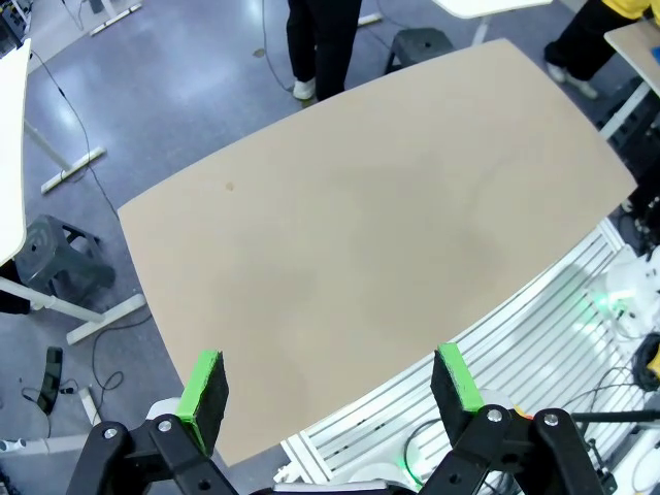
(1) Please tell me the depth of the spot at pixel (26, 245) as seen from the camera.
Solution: about 127.5 centimetres
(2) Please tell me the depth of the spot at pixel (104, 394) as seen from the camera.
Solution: about 144.2 centimetres
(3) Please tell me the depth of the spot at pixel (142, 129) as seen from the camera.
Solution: about 193.9 centimetres
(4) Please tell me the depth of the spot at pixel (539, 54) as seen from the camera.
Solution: about 211.8 centimetres
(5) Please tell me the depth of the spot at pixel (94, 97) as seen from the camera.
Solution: about 206.2 centimetres
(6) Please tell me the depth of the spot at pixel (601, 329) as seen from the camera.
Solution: about 77.7 centimetres
